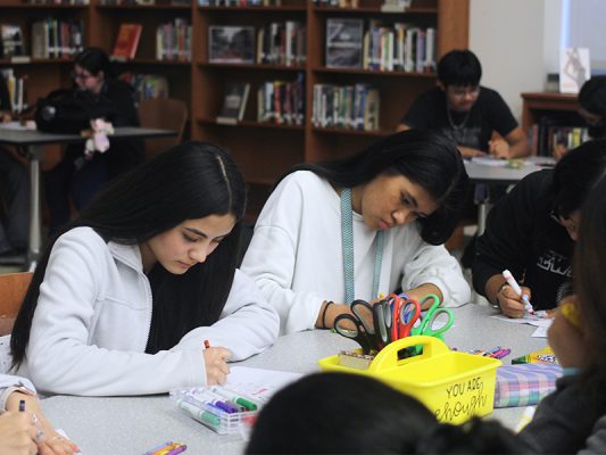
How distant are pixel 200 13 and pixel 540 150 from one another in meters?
2.61

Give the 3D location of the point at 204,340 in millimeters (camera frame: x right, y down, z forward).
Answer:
(-189, 216, 1945)

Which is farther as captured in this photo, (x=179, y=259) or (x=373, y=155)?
(x=373, y=155)

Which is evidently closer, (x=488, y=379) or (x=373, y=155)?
(x=488, y=379)

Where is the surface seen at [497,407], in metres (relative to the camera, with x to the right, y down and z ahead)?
(0.32, 0.30, 1.69)

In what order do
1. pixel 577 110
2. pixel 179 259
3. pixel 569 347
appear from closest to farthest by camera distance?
pixel 569 347
pixel 179 259
pixel 577 110

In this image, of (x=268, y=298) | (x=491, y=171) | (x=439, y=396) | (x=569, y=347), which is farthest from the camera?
(x=491, y=171)

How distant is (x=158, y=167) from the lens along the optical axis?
1.94 meters

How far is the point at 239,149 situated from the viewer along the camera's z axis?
7.46m

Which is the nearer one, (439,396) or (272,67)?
(439,396)

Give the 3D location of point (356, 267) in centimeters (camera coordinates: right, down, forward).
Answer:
(14, 10, 259)

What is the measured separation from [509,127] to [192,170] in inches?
153

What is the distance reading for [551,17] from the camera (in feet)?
19.6

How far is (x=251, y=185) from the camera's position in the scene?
7.27 m

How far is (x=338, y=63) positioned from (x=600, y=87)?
2.28 meters

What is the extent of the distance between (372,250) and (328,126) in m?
4.08

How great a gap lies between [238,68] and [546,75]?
7.57 ft

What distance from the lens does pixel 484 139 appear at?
5583 millimetres

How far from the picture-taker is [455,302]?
8.13 feet

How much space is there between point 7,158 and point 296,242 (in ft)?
13.8

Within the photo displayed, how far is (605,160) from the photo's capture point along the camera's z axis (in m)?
2.11

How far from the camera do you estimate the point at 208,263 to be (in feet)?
6.85

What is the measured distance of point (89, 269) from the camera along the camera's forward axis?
188cm
